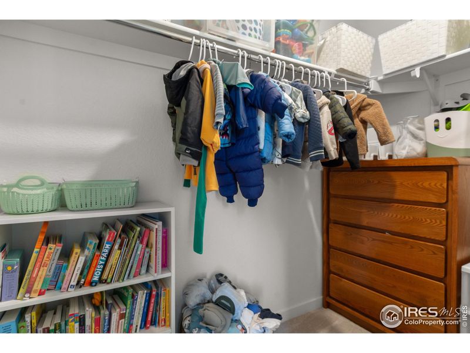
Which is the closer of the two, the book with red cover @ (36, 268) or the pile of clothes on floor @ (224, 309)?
the book with red cover
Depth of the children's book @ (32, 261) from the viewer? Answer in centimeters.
~114.4 centimeters
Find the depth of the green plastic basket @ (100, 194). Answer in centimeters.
~127.8 centimeters
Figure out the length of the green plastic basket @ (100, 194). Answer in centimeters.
~30.0 centimeters
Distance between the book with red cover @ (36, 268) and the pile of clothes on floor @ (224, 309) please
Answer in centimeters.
~85.8 centimeters
